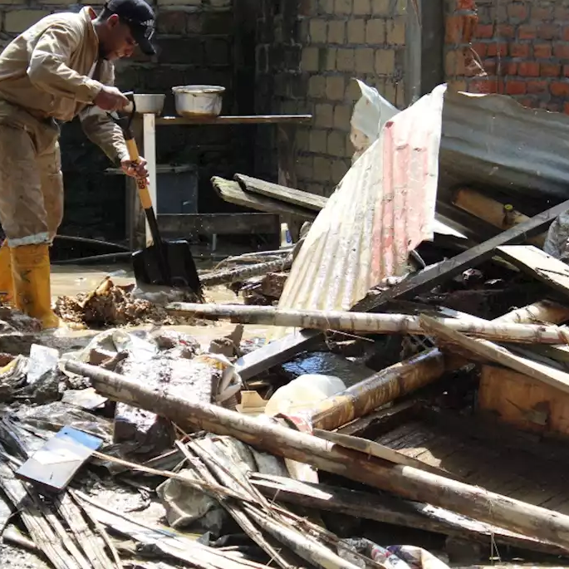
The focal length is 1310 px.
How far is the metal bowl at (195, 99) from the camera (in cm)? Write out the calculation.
Edges: (171, 89), (225, 89)
Real size ≈ 37.0 cm
Apparent size = 225 − 171 = 54 px
Distance = focal length × real size / apparent size = 1310 × 37.0 / 54 = 897.6 cm
